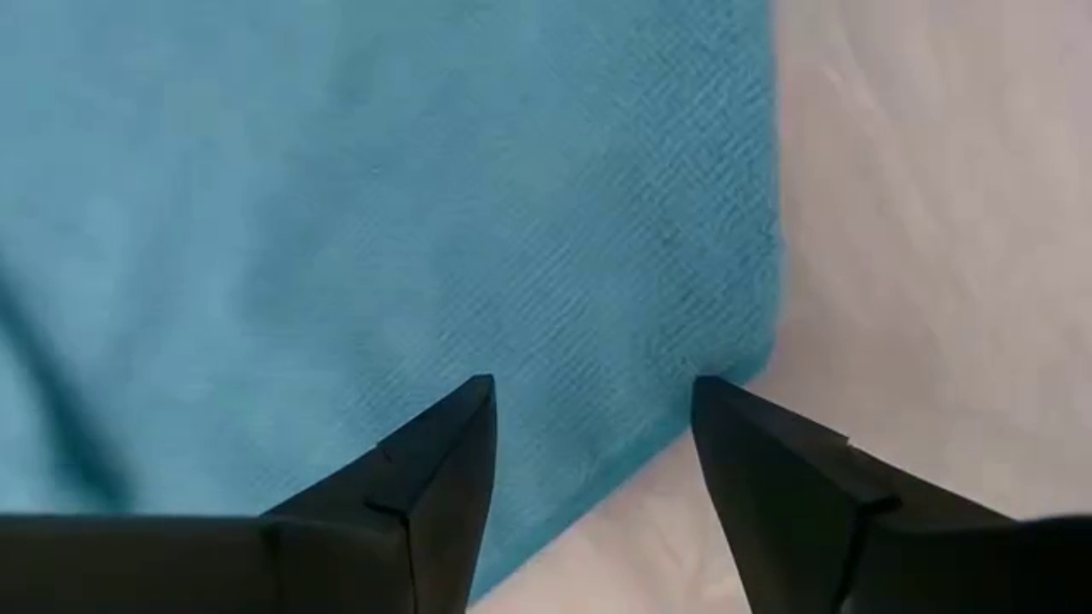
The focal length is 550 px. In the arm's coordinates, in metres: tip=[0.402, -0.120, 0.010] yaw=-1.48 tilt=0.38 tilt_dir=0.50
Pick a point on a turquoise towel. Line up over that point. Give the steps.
Turquoise towel: pixel (359, 198)
Where the gripper would land: (606, 398)
Offset right in the picture ≈ -0.060 m
Offset up in the picture ≈ 0.047 m
Picture right, in the arm's axes = (cos(yaw), sin(yaw)) = (cos(-1.48), sin(-1.48)) = (0.091, -0.996)
Picture up, in the arm's axes = (-sin(yaw), cos(yaw)) = (0.996, 0.091)
Move = offset right * picture right + offset up * picture up = -0.060 * (0.091, -0.996) + 0.047 * (0.996, 0.091) = (0.041, 0.064) m
Target = tip + move = (0.402, -0.120) + (0.041, 0.064) = (0.443, -0.056) m
Distance to move = sqrt(0.041^2 + 0.064^2) = 0.076 m
Already lined up (within 0.02 m)? 0.076 >= 0.02, so no
